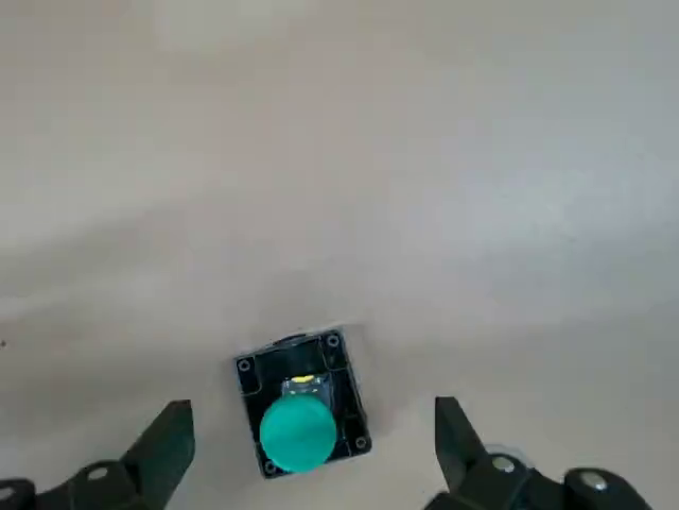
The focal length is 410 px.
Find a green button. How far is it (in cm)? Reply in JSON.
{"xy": [298, 429], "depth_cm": 22.0}
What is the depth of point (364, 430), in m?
0.263
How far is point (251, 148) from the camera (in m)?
0.298
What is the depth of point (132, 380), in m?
0.288
